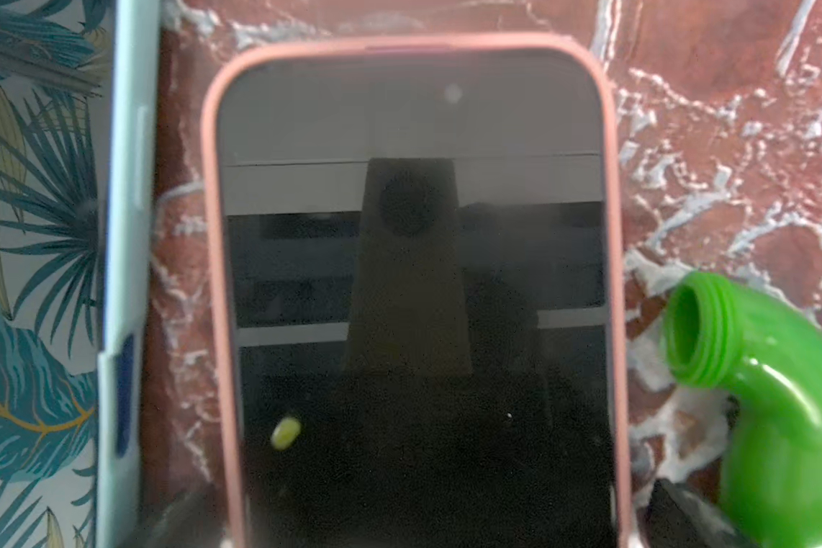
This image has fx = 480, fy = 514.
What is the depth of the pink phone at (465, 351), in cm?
9.2
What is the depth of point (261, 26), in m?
0.096
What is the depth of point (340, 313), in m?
0.091
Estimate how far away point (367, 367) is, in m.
0.092
